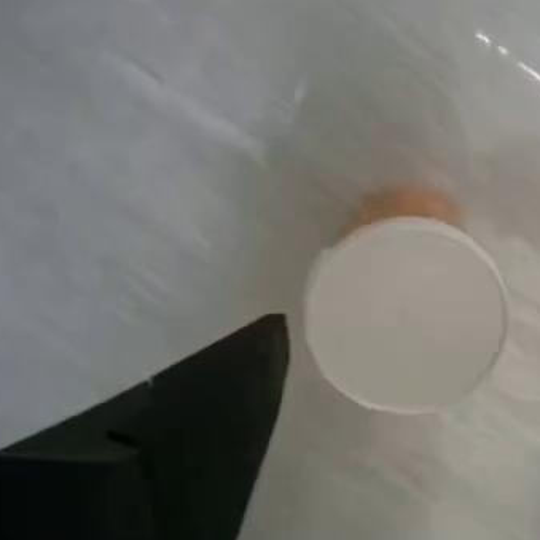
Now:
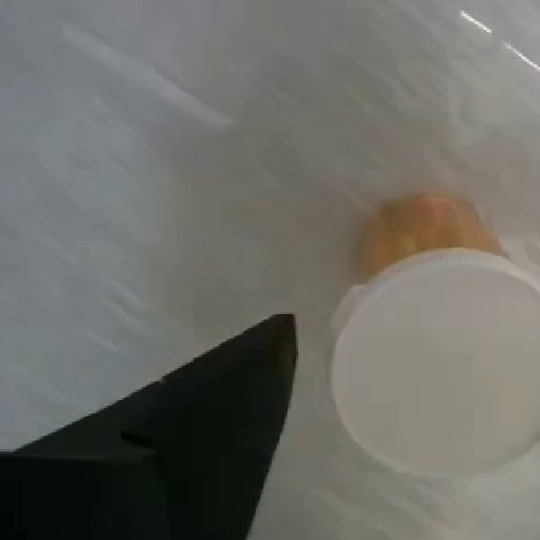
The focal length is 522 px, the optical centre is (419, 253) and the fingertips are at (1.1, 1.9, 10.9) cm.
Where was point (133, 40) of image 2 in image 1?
[182, 76]
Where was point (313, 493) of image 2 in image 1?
[315, 465]
